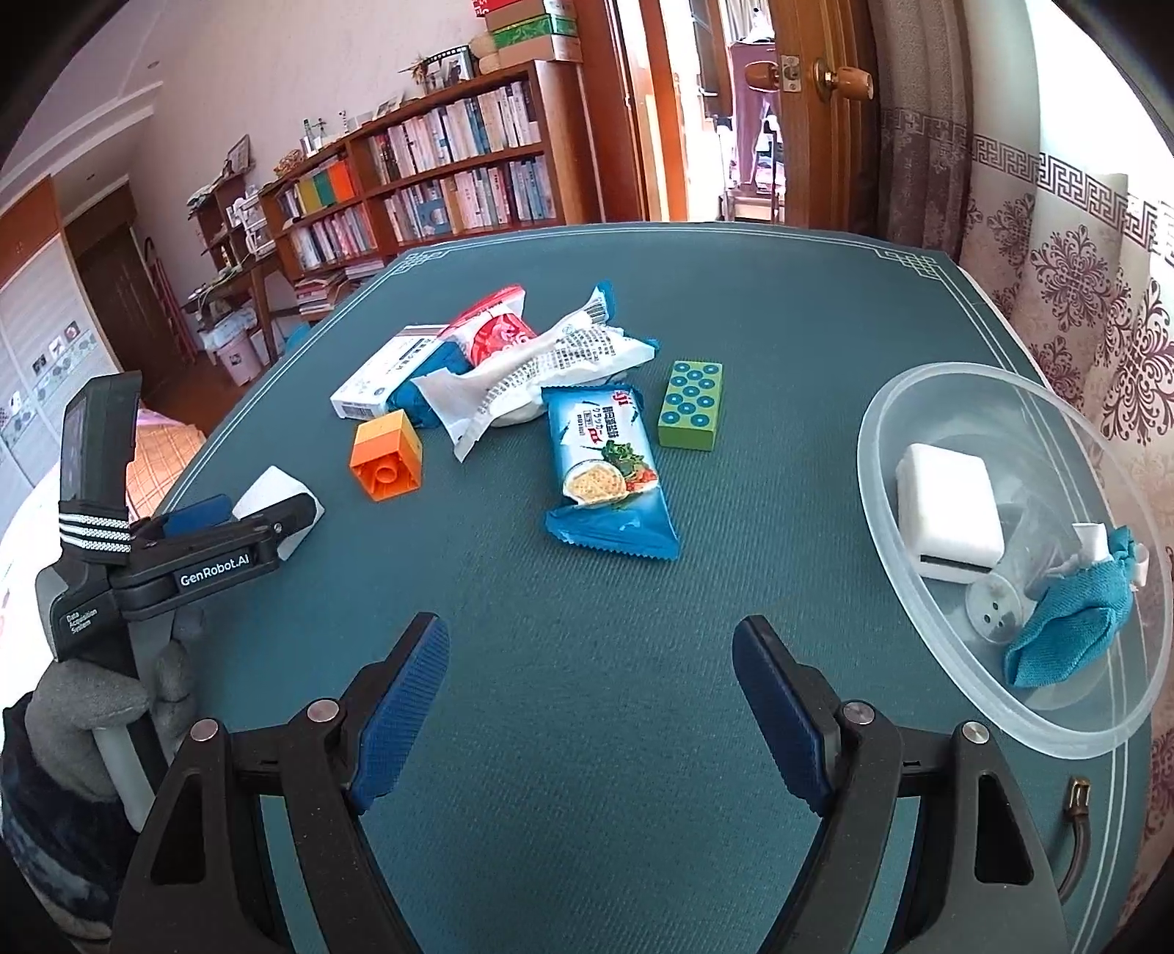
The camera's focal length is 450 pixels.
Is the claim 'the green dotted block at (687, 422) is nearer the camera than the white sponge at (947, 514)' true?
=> no
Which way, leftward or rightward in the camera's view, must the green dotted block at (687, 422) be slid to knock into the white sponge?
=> rightward
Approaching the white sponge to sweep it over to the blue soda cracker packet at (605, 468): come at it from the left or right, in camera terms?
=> right
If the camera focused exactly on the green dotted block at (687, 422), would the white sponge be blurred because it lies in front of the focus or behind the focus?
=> in front of the focus
